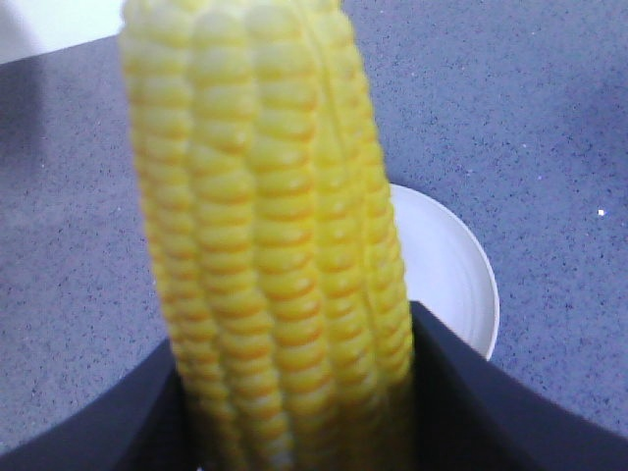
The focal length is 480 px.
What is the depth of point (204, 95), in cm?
7.2
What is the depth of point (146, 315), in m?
0.42
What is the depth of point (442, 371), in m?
0.09
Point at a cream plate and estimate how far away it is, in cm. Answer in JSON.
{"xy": [449, 277], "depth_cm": 39.0}
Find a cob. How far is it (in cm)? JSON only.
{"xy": [265, 188], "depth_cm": 7.6}
